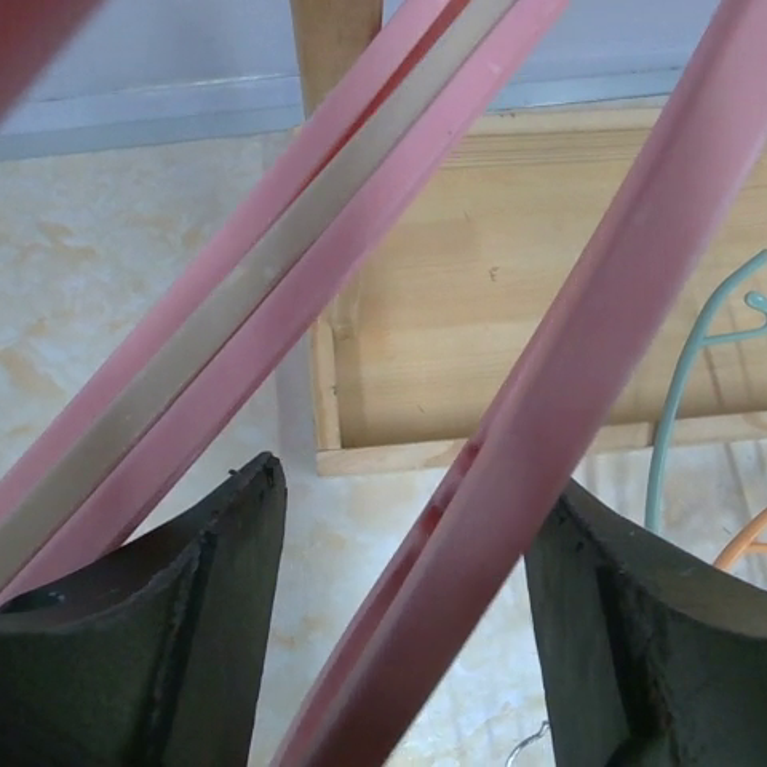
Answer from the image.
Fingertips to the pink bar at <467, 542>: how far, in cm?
Around 5.7 cm.

